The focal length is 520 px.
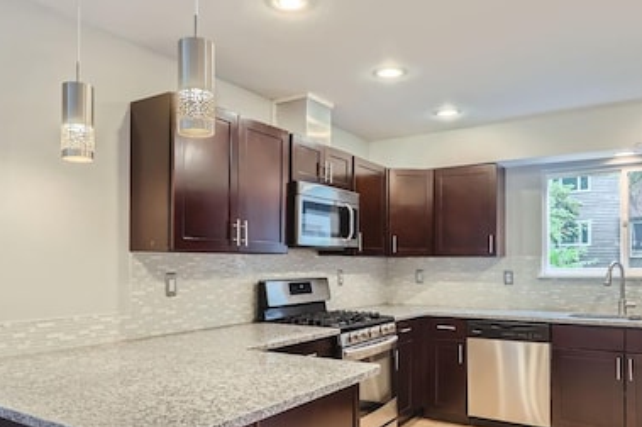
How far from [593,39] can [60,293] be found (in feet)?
9.78

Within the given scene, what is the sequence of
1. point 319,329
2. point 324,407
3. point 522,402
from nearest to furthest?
point 324,407, point 319,329, point 522,402

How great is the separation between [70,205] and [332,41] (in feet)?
5.17

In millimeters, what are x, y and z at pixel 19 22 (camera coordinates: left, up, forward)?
(1310, 815, 2371)

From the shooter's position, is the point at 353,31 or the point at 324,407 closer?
the point at 324,407

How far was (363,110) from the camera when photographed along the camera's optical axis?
13.8ft

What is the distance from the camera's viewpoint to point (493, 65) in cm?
326

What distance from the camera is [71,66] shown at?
8.38ft

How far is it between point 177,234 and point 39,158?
2.25 ft

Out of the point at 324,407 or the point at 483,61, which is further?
the point at 483,61

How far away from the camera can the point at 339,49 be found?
9.90 ft

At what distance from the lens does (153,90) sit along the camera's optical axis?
297 cm

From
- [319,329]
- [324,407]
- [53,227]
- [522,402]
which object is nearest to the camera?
[324,407]

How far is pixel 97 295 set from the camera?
2545mm

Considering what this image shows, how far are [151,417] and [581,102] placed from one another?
3.79m

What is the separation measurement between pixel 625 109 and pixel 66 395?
409 cm

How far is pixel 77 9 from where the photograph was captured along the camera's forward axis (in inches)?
98.9

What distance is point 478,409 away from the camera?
3925mm

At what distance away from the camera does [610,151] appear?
13.2 feet

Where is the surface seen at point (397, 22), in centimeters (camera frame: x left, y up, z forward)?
(-37, 92, 270)

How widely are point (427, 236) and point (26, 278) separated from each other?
10.6 feet

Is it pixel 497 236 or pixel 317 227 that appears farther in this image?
pixel 497 236

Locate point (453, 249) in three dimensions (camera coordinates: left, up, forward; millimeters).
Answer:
(-1138, -328, 4525)
